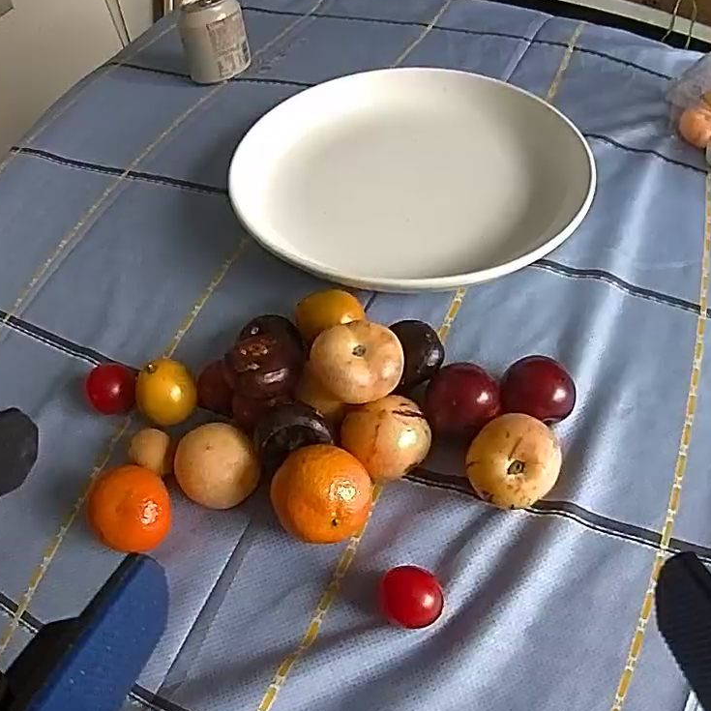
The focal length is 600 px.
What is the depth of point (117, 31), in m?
1.28
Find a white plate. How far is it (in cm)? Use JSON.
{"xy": [405, 177], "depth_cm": 41.8}
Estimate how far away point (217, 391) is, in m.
0.32
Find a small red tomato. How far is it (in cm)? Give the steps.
Location: (410, 592)
Edges: (380, 596), (442, 596)
Size in pixels = 442 - 380 = 62 px
Physical size: about 2.8 cm
Distance from the camera = focal length * physical size / size in pixels = 600 * 2.8 / 62 = 27.1 cm
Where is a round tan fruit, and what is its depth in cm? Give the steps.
Location: (513, 457)
Edges: (479, 496), (547, 427)
Size in pixels = sqrt((547 - 479)^2 + (496 - 427)^2) = 97 px
Physical size: about 4.6 cm
Distance from the camera = focal length * physical size / size in pixels = 600 * 4.6 / 97 = 28.5 cm
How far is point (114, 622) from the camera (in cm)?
8.7
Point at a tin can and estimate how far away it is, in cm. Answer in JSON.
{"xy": [212, 24], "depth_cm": 45.8}
